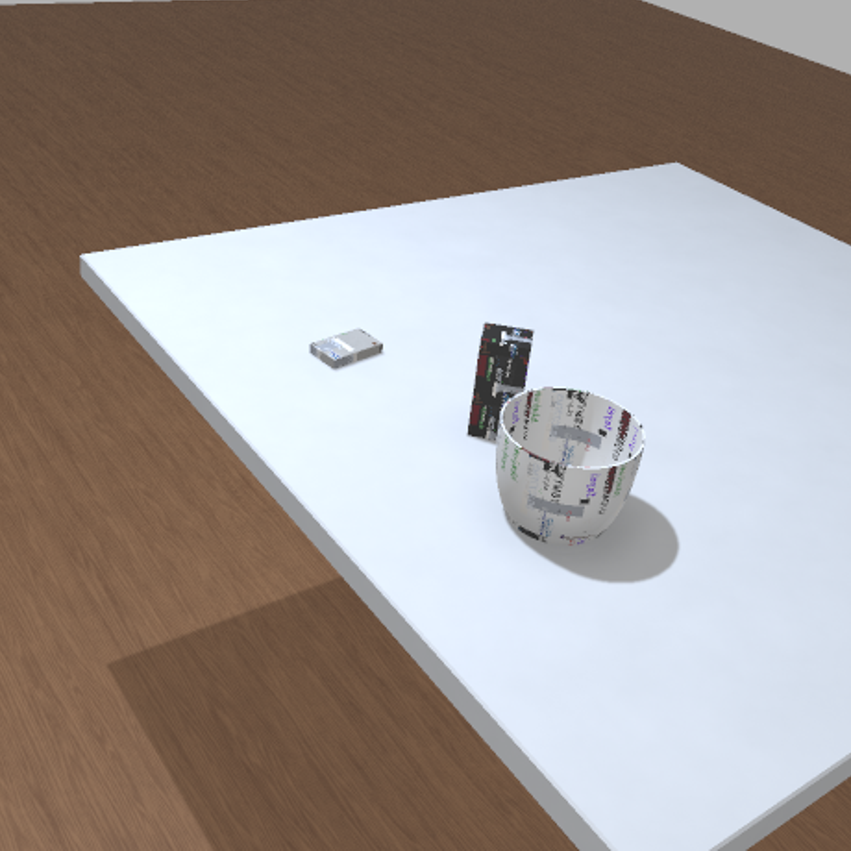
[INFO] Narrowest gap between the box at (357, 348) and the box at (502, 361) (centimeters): 13.9
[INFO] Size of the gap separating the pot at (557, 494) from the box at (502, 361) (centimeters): 4.3
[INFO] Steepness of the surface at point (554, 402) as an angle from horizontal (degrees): 89
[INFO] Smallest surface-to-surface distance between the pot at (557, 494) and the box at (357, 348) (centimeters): 23.5
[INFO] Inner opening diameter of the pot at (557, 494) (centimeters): 11.6
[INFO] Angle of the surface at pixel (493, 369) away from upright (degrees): 0
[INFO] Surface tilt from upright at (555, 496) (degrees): 4
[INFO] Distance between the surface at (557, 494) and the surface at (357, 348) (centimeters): 33.8
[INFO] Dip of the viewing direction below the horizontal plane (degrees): 33
